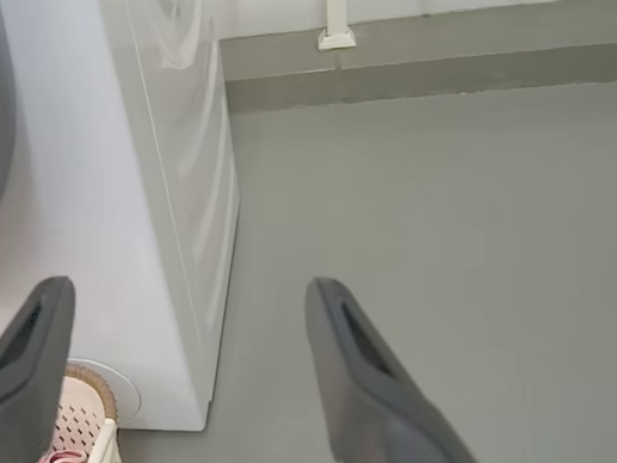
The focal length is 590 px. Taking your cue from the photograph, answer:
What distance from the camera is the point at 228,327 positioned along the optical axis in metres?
0.73

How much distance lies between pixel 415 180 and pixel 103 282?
0.64 metres

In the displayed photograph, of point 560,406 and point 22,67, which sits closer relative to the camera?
point 22,67

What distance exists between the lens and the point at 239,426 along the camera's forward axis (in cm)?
61.2

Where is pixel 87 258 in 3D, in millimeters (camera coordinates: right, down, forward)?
(-172, 21, 440)

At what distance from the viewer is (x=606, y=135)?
3.486ft

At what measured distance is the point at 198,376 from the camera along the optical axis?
0.57 m

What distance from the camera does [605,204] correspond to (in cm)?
90.7

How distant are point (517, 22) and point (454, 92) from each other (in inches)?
9.18

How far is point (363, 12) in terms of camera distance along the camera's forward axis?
1408 millimetres

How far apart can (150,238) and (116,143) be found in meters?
0.08

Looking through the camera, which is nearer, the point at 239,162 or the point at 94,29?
the point at 94,29

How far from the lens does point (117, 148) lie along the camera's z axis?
0.38m

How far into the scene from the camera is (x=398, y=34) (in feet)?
4.40

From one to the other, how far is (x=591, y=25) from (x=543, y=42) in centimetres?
11.4

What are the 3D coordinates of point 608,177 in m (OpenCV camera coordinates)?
(0.420, -0.077, 0.963)

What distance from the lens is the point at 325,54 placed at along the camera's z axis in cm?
127.9

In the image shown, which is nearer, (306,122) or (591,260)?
(591,260)

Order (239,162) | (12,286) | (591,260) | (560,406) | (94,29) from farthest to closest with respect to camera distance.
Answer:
1. (239,162)
2. (591,260)
3. (560,406)
4. (12,286)
5. (94,29)

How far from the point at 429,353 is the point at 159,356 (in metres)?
0.32

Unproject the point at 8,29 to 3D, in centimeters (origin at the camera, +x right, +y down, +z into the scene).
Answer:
(-18.0, -12.5, 33.3)

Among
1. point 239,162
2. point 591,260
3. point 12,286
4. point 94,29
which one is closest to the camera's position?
point 94,29

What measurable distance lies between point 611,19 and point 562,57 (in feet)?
0.56
